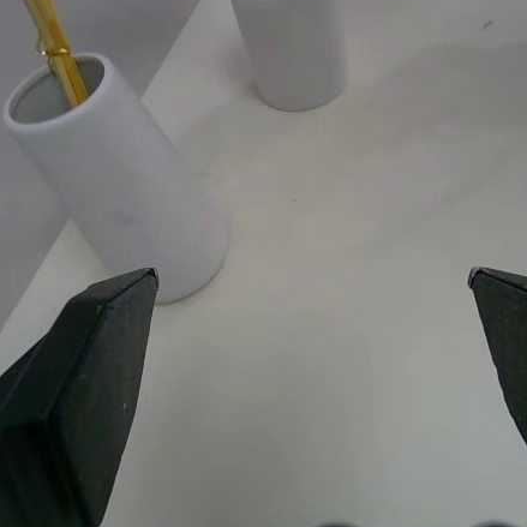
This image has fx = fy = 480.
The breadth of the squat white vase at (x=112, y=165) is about 6.5 centimetres.
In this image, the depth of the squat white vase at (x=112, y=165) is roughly 23.0 centimetres.
